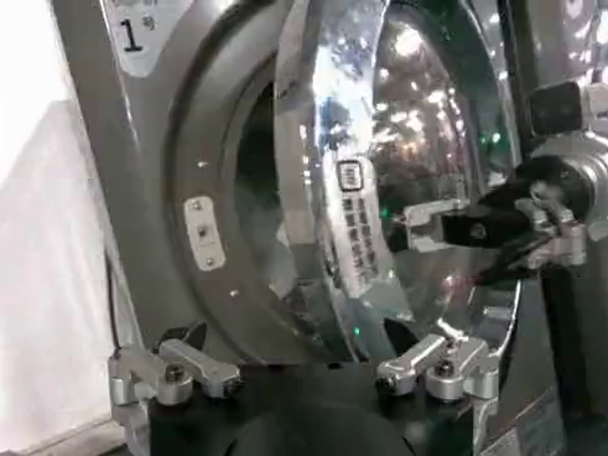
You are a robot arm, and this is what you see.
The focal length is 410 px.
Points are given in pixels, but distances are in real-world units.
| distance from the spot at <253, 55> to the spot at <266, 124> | 8.0cm |
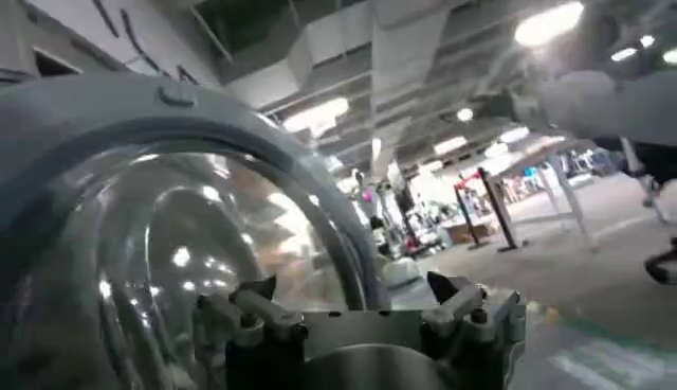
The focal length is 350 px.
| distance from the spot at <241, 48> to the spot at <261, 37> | 32.3cm |
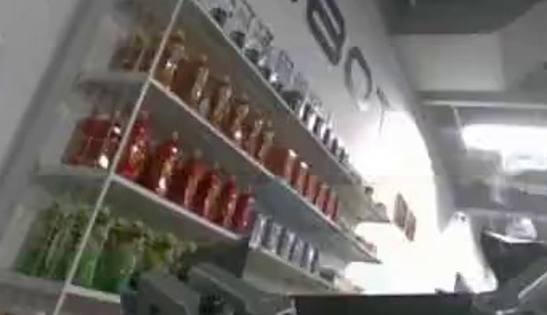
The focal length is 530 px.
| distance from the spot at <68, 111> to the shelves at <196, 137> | 43.5cm |
